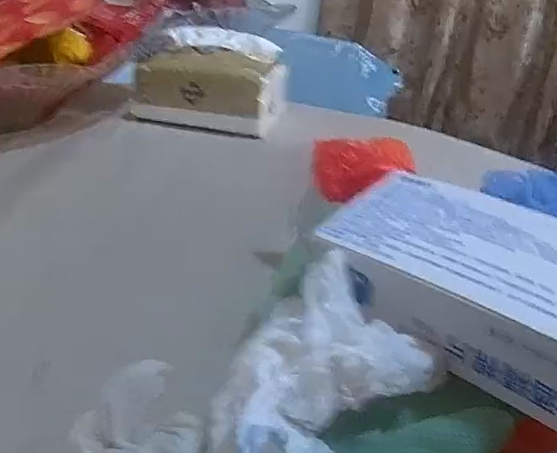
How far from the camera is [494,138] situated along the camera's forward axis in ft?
6.640

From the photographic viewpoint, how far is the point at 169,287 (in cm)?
24.0

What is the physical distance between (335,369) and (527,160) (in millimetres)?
2097

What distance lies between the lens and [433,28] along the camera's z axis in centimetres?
208.1

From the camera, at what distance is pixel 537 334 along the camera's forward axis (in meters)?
0.122

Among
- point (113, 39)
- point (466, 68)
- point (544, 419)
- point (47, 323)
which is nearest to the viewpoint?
point (544, 419)

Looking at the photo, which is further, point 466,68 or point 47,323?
point 466,68

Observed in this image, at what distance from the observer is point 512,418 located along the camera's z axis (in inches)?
5.52

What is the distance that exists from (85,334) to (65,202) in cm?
12.7

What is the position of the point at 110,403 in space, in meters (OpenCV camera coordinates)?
(-0.046, 0.047, 0.129)

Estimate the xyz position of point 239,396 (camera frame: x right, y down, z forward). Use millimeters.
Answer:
(-10, 42, 124)

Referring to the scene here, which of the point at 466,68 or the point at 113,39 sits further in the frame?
the point at 466,68

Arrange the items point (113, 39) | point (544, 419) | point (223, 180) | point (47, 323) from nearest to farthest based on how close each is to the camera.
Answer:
point (544, 419), point (47, 323), point (223, 180), point (113, 39)

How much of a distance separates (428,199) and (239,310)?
0.330ft

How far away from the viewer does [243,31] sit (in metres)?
0.617

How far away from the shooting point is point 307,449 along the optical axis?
0.426 ft

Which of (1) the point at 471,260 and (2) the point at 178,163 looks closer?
(1) the point at 471,260

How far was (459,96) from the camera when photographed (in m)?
2.090

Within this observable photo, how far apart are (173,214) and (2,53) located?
0.654 feet

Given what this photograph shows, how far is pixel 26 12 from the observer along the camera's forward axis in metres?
0.378

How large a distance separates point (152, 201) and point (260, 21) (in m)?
0.407

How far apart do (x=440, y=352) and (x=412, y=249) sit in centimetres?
3.3

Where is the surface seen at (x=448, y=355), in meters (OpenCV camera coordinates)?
(0.052, 0.037, 0.147)
